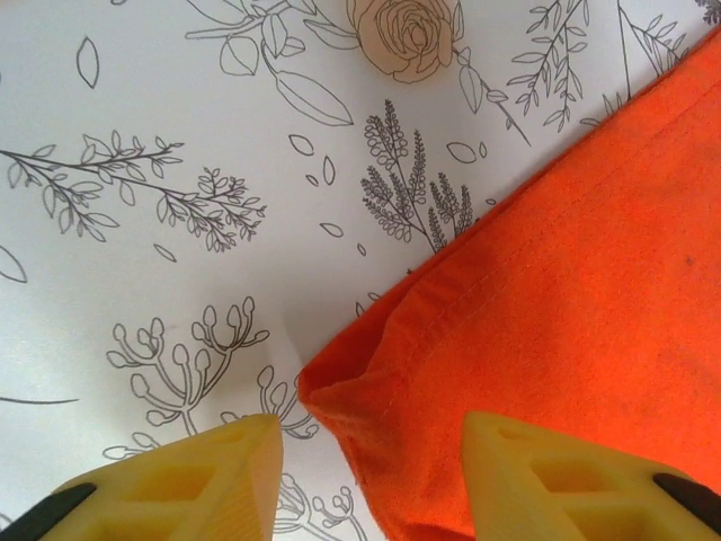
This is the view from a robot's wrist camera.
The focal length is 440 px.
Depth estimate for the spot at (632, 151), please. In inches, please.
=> Estimated at 5.0 inches.
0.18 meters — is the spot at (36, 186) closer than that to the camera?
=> yep
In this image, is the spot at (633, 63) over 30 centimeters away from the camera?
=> nope
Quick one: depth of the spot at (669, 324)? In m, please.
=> I'd say 0.138 meters.
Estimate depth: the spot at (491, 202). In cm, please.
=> The spot at (491, 202) sits about 12.0 centimeters away.
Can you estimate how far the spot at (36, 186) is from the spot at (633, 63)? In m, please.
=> Around 0.159 meters.
